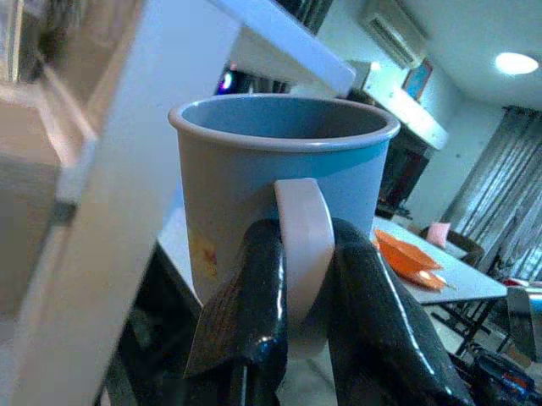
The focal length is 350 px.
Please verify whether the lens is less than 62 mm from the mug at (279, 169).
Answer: No
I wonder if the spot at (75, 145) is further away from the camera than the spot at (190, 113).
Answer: Yes
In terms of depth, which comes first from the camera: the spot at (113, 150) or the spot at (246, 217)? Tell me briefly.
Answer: The spot at (246, 217), by the look of it.
